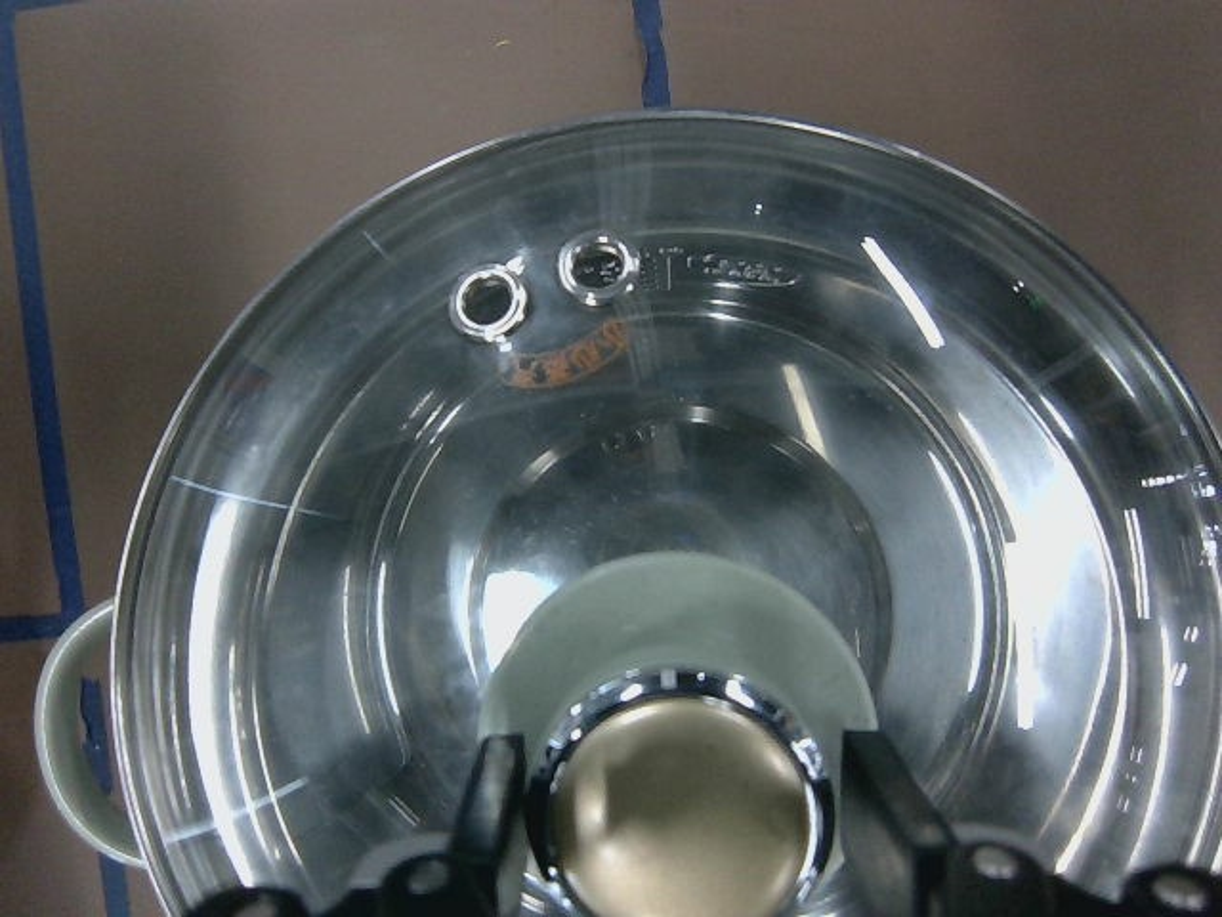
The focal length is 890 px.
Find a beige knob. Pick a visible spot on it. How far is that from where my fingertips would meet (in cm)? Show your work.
Where the fingertips would meet: pixel (680, 778), depth ≈ 16.0 cm
Beige knob: pixel (680, 810), depth ≈ 13.0 cm
Ahead = object depth - fingertip depth = 13.0 - 16.0 = -3.0 cm
Right of the fingertips ≈ -0.2 cm
Down from the fingertips ≈ -0.6 cm
Total distance = √(ahead² + right² + down²) = √((-3.0)² + (-0.2)² + (-0.6)²) = 3.1 cm
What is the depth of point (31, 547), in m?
0.336
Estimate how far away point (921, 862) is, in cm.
10.9
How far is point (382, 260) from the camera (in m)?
0.192
